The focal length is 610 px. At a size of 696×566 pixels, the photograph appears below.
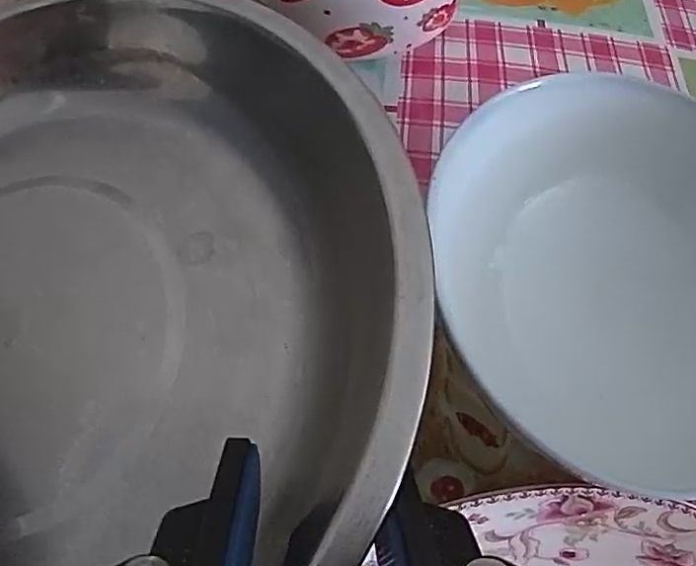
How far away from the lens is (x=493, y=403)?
11.4 centimetres

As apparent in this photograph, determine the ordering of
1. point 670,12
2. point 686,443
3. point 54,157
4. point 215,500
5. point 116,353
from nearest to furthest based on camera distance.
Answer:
point 215,500, point 686,443, point 116,353, point 54,157, point 670,12

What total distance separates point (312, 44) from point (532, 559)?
0.145 meters

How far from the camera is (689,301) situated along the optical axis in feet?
0.499

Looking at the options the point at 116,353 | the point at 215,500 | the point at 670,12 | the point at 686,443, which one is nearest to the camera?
the point at 215,500

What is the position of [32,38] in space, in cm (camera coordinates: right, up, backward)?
(-10.9, 8.7, -18.0)

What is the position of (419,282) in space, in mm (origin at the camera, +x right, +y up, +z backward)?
(14, 0, -119)

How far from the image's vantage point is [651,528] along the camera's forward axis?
129mm

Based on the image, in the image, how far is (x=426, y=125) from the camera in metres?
0.217

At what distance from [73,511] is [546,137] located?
0.161m

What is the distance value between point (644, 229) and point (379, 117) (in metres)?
0.086

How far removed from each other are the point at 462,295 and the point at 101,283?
0.324 ft

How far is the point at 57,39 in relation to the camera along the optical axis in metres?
0.180

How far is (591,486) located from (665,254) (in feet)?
0.237

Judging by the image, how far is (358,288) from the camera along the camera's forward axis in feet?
0.442

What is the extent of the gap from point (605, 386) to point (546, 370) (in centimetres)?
1.7

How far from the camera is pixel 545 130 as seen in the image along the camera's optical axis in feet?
0.527

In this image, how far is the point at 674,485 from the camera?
0.344 ft

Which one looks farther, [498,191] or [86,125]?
[86,125]

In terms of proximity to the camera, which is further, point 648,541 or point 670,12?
point 670,12

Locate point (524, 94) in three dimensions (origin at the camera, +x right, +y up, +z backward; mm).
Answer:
(48, 51, -154)

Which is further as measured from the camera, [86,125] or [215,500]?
[86,125]

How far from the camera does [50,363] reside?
0.496 feet
